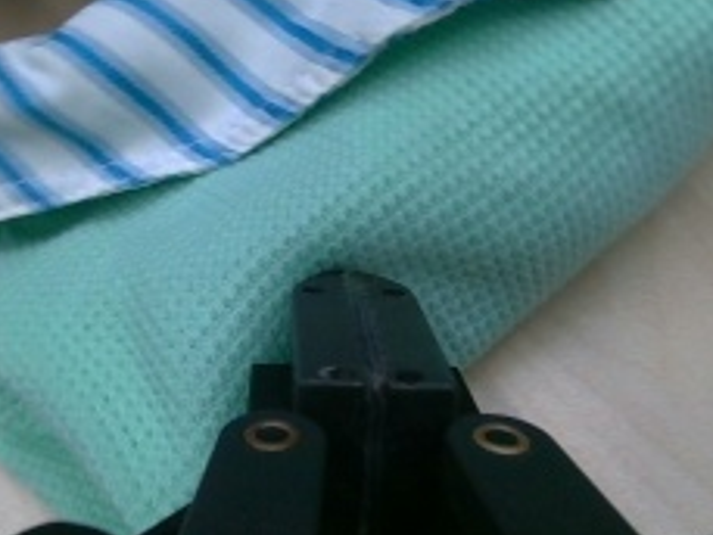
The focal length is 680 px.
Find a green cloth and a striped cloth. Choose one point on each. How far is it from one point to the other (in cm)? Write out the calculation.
Green cloth: at (521, 129), depth ≈ 11.7 cm
Striped cloth: at (126, 101), depth ≈ 12.9 cm
Gap in the image plane ≈ 7.2 cm
Depth gap = 12.9 − 11.7 = 1.2 cm
Distance = √(gap in the image plane² + depth gap²) = √(7.2² + 1.2²) = 7.3 cm
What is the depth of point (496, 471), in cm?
6.4
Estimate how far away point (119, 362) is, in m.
0.101
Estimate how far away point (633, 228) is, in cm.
13.4
